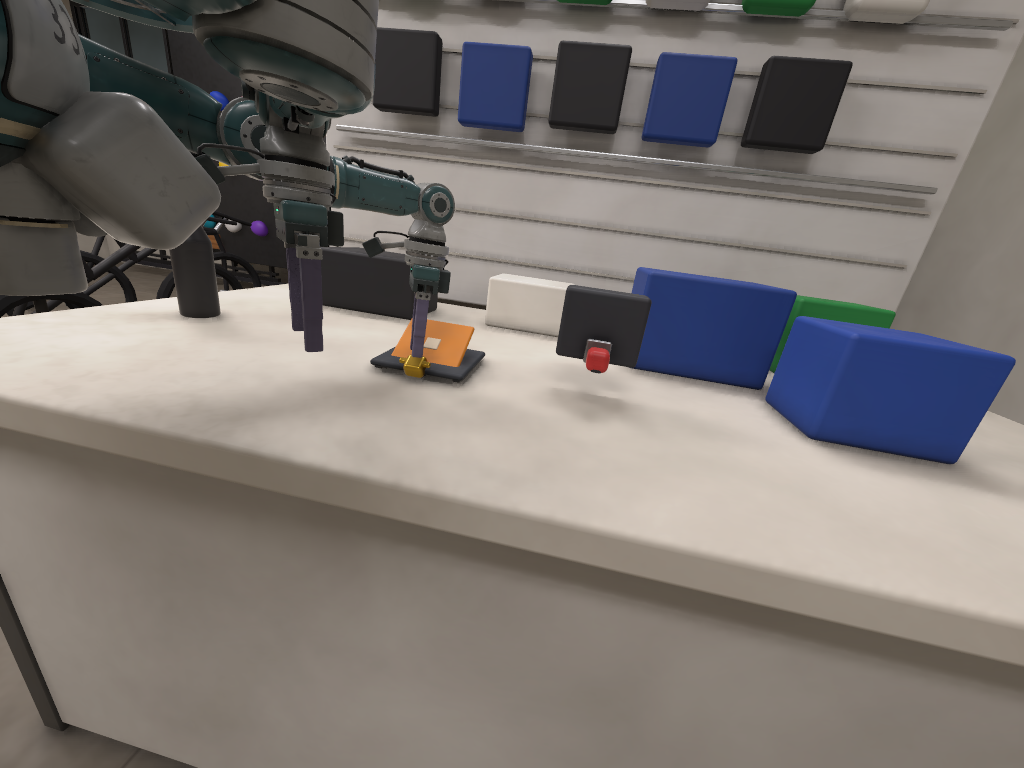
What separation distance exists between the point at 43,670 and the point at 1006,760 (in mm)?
1524

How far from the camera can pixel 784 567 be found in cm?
35.8

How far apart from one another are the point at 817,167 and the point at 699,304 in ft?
2.854

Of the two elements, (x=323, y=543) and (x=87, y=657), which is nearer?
(x=323, y=543)

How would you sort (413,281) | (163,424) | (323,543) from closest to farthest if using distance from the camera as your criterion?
1. (163,424)
2. (323,543)
3. (413,281)

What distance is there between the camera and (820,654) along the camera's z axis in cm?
44.6

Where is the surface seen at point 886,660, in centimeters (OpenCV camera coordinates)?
(41.3, 30.5, 43.4)

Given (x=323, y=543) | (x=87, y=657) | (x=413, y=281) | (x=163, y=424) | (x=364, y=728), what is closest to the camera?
(x=163, y=424)

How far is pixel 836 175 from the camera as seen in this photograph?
1.244 m

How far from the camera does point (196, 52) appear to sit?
4.348 m

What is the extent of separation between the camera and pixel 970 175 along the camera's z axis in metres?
2.245

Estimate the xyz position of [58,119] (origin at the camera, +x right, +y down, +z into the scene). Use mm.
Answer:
(-264, -154, 229)

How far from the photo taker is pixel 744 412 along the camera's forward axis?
2.399 ft

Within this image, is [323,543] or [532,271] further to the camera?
[532,271]

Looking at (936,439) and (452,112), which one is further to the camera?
(452,112)

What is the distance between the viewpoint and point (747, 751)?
0.514 meters

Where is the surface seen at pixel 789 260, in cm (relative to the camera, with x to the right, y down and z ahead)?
(94.6, -42.1, 134.1)

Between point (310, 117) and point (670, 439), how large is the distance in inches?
21.86

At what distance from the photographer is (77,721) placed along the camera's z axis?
0.816 m

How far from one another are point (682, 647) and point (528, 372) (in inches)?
19.52

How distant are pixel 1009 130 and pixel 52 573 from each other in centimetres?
403.1

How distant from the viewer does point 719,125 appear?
3.858 feet

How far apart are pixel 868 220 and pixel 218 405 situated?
5.878ft
